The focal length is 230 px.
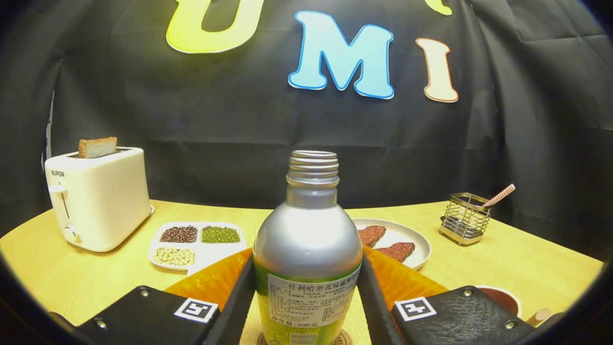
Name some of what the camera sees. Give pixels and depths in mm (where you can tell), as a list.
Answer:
- white toaster (97,198)
- orange mat (207,280): 99 mm
- dark cup (502,297)
- silver bottle (309,235): 108 mm
- wooden table (64,276)
- wire holder (465,217)

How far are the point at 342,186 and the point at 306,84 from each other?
0.322 meters

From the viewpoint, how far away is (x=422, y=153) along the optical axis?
2.165 feet

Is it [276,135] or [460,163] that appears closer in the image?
[276,135]

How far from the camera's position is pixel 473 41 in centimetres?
63.3

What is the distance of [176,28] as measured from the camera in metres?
0.420

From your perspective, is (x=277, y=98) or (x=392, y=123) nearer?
(x=277, y=98)

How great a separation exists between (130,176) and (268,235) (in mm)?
332

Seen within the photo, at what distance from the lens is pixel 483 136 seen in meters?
0.702

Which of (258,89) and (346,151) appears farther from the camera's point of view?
(346,151)

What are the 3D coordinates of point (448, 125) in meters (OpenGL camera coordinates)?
(0.490, 0.180, -0.668)

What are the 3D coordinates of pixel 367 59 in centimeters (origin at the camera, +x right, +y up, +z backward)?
(17.5, 36.7, -55.9)

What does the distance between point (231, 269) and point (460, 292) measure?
4.66 inches

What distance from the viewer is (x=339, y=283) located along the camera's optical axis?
4.16 inches

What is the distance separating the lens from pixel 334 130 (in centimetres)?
57.8

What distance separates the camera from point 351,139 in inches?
23.37

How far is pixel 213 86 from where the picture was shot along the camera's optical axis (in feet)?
1.602

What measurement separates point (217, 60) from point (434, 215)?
0.711 m
